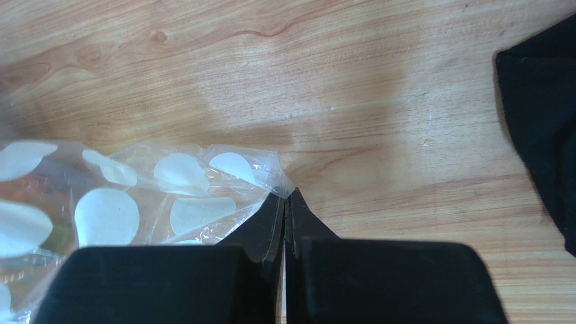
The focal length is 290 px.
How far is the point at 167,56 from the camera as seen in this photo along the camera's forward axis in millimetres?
149

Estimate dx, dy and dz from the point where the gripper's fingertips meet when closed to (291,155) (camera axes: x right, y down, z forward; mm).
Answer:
(5, -20, 2)

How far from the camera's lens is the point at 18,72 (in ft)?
0.596

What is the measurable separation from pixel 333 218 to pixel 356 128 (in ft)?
0.172

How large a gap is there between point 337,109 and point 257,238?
0.251ft

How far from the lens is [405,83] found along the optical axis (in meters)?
0.122

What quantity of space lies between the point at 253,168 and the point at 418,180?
0.083 meters

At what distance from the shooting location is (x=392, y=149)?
0.135 metres

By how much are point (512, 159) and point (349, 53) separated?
83 millimetres

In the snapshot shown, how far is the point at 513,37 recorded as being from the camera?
106 mm

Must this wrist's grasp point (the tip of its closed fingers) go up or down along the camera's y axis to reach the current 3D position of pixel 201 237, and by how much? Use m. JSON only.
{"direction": "down", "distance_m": 0.028}

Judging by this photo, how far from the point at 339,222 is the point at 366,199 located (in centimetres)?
2.1

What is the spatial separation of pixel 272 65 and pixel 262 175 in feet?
0.184

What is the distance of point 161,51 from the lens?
14.8cm

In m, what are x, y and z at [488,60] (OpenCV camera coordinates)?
(0.079, -0.039, 0.111)

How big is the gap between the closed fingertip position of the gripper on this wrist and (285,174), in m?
0.012

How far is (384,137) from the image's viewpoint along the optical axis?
134mm

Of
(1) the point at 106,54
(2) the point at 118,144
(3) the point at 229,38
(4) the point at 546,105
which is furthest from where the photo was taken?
(2) the point at 118,144

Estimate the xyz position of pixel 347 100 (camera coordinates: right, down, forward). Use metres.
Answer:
(0.029, -0.028, 0.132)

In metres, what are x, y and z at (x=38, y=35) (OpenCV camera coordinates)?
(-0.142, -0.073, 0.166)

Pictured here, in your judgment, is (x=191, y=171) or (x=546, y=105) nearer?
(x=546, y=105)

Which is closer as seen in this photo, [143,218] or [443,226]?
[443,226]

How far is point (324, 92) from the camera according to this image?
133 millimetres

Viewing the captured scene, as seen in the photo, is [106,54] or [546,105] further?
[106,54]

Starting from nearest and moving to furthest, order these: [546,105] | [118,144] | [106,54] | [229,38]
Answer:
[546,105] < [229,38] < [106,54] < [118,144]

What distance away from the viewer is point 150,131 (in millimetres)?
171

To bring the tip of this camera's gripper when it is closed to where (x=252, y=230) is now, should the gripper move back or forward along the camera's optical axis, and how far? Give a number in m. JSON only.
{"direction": "back", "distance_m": 0.060}
